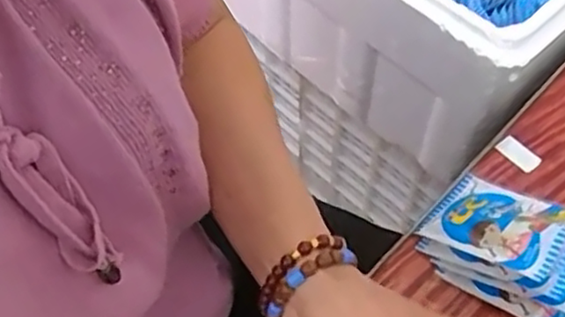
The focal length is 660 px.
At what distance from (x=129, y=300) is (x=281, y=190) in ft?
0.34

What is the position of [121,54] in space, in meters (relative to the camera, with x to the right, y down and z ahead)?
(-0.067, -0.043, 0.273)

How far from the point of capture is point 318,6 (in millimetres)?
669

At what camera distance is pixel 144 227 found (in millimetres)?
344

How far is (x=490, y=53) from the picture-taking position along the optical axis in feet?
1.73

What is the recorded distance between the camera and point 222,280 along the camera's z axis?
1.561 ft

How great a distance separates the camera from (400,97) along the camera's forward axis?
0.66 metres

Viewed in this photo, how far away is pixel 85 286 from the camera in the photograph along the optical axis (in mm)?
313

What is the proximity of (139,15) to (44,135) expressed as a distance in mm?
67

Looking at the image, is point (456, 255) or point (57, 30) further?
point (456, 255)

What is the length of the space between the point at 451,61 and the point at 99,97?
1.210 ft

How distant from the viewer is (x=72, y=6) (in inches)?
10.02

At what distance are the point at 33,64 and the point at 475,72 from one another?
0.40m

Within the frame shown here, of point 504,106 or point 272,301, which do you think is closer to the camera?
point 272,301

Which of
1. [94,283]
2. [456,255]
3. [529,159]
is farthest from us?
[529,159]

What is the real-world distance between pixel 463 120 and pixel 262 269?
12.21 inches

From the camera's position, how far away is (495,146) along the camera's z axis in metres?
0.52

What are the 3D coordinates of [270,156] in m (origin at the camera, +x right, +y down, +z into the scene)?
(-0.007, -0.001, 0.393)

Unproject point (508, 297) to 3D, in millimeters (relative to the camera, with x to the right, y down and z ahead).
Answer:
(149, 92, 432)

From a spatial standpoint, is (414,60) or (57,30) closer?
(57,30)

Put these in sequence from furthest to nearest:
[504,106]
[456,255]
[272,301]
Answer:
[504,106] → [456,255] → [272,301]

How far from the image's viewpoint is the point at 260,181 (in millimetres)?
387

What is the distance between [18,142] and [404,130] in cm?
50.6
